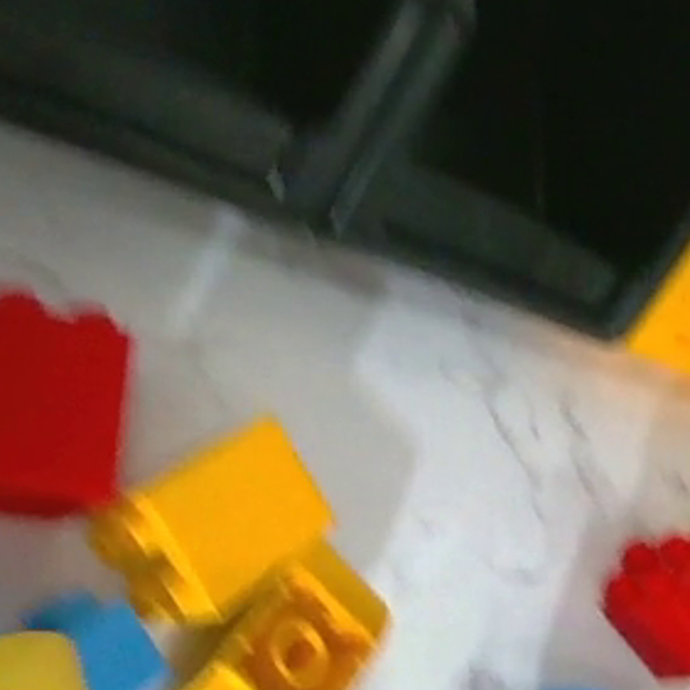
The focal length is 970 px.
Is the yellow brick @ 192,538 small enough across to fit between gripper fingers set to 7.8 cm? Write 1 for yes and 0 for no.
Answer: 1
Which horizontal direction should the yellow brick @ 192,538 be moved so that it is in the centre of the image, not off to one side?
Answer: Right
